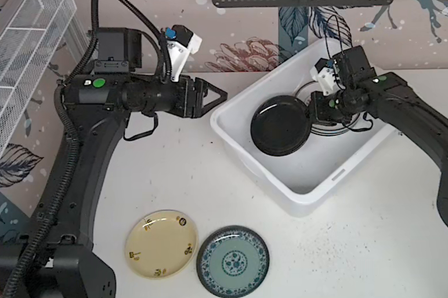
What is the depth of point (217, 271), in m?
0.874
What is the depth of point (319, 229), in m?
0.936
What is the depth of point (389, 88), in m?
0.736
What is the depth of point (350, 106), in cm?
76.4
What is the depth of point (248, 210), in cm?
96.9
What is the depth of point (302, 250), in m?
0.901
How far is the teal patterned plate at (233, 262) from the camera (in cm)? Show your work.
True size: about 14.6 cm
Endpoints: (207, 288), (259, 236)
Apparent size = sqrt((259 - 207)^2 + (288 - 236)^2) = 74 px
Focal length: about 420 px
Distance = focal length * true size / apparent size = 420 * 14.6 / 74 = 82.9 cm
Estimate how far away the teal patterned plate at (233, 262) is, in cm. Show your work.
True size: about 15.4 cm
Endpoints: (207, 236), (259, 288)
Apparent size = sqrt((259 - 207)^2 + (288 - 236)^2) = 74 px
Distance = focal length * true size / apparent size = 420 * 15.4 / 74 = 87.4 cm
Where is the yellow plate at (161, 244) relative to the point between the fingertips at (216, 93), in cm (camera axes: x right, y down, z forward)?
-13.5, 32.0, 12.7
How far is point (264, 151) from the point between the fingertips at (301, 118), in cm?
11.4
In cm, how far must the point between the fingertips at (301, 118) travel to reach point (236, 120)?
15.4
